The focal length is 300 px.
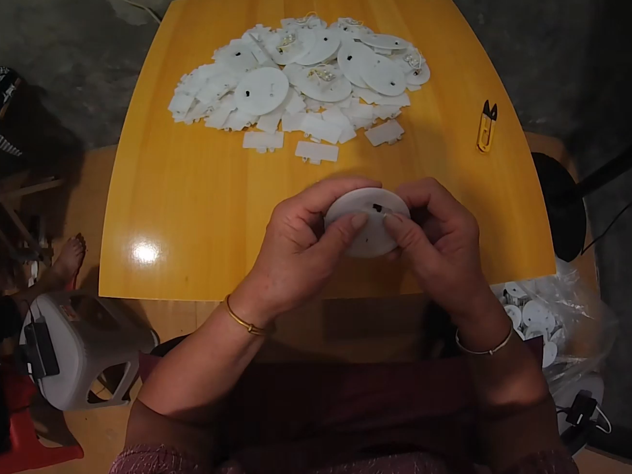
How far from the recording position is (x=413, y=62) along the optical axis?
34.2 cm

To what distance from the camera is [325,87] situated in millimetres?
315

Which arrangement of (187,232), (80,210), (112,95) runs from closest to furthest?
(187,232), (112,95), (80,210)

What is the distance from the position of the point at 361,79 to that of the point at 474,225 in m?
0.24

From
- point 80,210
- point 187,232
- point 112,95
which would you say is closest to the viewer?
point 187,232

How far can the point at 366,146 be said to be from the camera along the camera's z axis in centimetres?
33.5

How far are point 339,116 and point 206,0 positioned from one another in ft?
1.34

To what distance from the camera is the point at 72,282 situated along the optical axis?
775 millimetres

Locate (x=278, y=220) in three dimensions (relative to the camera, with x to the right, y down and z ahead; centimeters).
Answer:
(-2.6, -1.2, 20.8)

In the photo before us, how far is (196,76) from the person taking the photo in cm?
34.8

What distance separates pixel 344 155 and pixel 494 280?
232 mm

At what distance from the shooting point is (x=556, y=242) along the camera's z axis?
1.24 metres

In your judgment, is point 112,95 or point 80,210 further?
point 80,210

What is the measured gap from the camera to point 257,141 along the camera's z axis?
334mm

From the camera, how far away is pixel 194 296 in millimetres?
301

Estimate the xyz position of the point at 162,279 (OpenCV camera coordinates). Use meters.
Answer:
(-0.171, 0.049, 0.301)

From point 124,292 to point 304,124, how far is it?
297 mm

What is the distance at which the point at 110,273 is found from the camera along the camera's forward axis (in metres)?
0.30

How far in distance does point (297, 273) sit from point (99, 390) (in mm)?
1011

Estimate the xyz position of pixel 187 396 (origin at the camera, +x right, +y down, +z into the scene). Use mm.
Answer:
(-118, 151, 230)

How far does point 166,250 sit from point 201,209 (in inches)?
2.48

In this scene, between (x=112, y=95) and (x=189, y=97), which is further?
(x=112, y=95)
